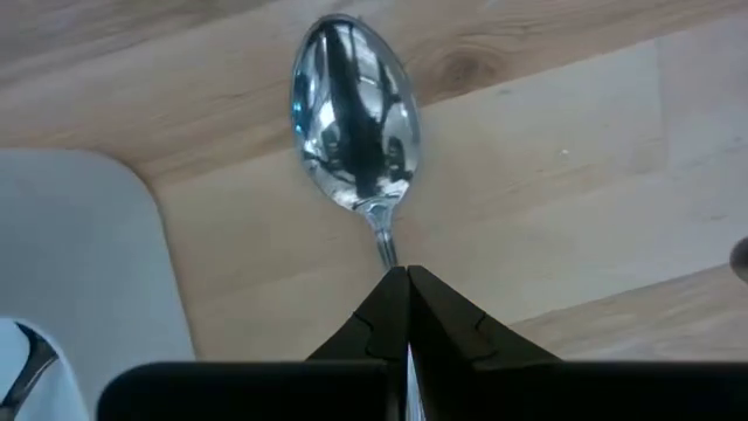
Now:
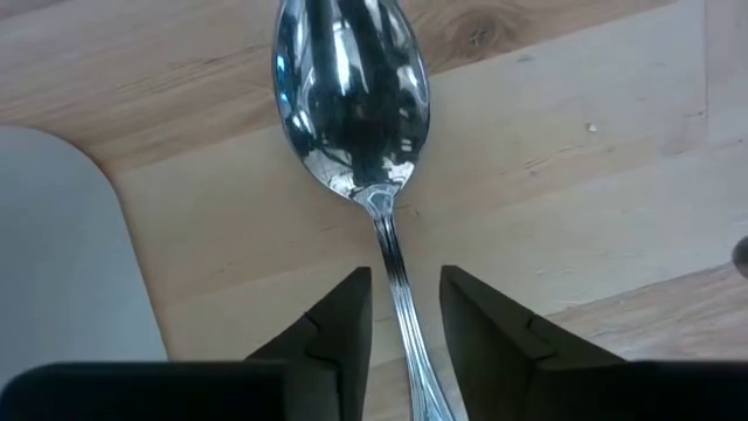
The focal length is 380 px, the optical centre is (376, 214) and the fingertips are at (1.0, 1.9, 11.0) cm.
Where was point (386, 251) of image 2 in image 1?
[384, 256]
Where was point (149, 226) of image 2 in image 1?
[182, 233]
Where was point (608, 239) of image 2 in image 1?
[585, 249]
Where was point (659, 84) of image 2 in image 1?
[622, 115]
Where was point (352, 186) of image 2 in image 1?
[354, 200]
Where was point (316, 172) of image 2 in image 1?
[324, 188]
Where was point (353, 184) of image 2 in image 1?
[356, 198]
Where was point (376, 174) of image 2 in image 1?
[375, 190]
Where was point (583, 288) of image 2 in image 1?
[566, 293]
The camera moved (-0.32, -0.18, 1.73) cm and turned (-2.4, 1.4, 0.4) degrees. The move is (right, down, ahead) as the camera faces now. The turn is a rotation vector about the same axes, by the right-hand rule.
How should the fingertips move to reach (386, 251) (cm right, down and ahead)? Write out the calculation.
Match in image 1: (384, 256)
Lens distortion: small
Corrected for the turn = (384, 256) rotated by (2.4, -1.4, -0.4) degrees = (375, 240)
Parallax in x = 375 - 386 = -11 px
Pixels from centre = 375 - 376 = -1 px
Depth = (focal length * move right - pixels from centre * move ahead) / parallax = (380 * (-0.32) - (-1) * 1.73) / (-11) = (-121.6 - (-1.73)) / (-11) = -119.87 / (-11) = 10.9 cm
Right of the camera = (x - centre x) * depth / focal length = (386 - 376) * 10.9 / 380 = 0.3 cm
Down from the camera = (y - centre y) * depth / focal length = (251 - 214) * 10.9 / 380 = 1.1 cm
From the fingertips = (right, down, depth) - fingertips = (0.3, 1.1, 10.9) - (1.0, 1.9, 11.0) = (-0.7, -0.8, -0.1) cm
If I closed now, would that point be between the fingertips? yes
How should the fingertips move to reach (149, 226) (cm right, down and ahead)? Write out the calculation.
Match in image 1: (182, 233)
Lens distortion: small
Corrected for the turn = (182, 233) rotated by (2.4, -1.4, -0.4) degrees = (170, 219)
Parallax in x = 170 - 149 = 21 px
Pixels from centre = 170 - 376 = -206 px
Depth = (focal length * move right - pixels from centre * move ahead) / parallax = (380 * (-0.32) - (-206) * 1.73) / 21 = (-121.6 - (-356.38)) / 21 = 234.78 / 21 = 11.2 cm
Right of the camera = (x - centre x) * depth / focal length = (149 - 376) * 11.2 / 380 = -6.7 cm
Down from the camera = (y - centre y) * depth / focal length = (226 - 214) * 11.2 / 380 = 0.4 cm
From the fingertips = (right, down, depth) - fingertips = (-6.7, 0.4, 11.2) - (1.0, 1.9, 11.0) = (-7.7, -1.5, 0.2) cm
If I closed now, would that point be between the fingertips? no
